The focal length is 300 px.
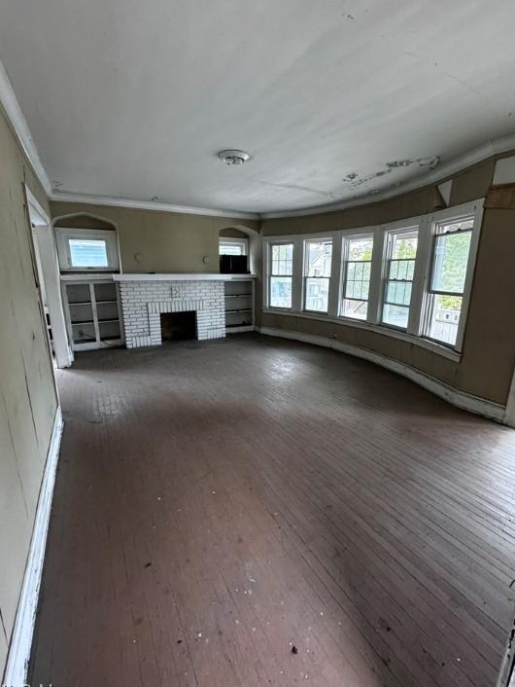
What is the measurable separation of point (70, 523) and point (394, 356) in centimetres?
447

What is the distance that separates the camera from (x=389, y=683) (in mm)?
1184

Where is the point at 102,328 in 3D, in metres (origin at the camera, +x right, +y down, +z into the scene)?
(-3.14, -0.31, 6.24)

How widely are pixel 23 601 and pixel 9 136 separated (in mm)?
2864

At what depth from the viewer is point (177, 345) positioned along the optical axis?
638cm

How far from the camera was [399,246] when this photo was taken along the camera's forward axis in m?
4.68

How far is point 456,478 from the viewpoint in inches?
92.4

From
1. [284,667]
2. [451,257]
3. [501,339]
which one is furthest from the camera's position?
[451,257]

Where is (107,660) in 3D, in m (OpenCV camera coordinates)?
(-0.61, 1.30, 1.28)

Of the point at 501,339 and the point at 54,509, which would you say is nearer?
the point at 54,509

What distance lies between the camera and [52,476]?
2336 mm

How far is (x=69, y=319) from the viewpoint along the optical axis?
5.79m

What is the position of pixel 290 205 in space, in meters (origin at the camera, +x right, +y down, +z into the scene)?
(0.65, -2.72, 5.96)

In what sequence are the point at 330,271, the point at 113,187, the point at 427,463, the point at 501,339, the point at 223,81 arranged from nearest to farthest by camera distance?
the point at 223,81 → the point at 427,463 → the point at 501,339 → the point at 113,187 → the point at 330,271

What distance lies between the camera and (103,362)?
5309 mm

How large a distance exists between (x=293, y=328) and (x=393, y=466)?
184 inches

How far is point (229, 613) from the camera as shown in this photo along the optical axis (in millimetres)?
1443

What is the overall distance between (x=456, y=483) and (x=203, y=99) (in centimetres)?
347

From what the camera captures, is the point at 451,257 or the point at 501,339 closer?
the point at 501,339

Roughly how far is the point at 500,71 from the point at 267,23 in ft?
5.03

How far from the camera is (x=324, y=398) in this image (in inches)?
150

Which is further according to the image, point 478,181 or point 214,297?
point 214,297

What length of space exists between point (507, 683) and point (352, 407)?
291 cm
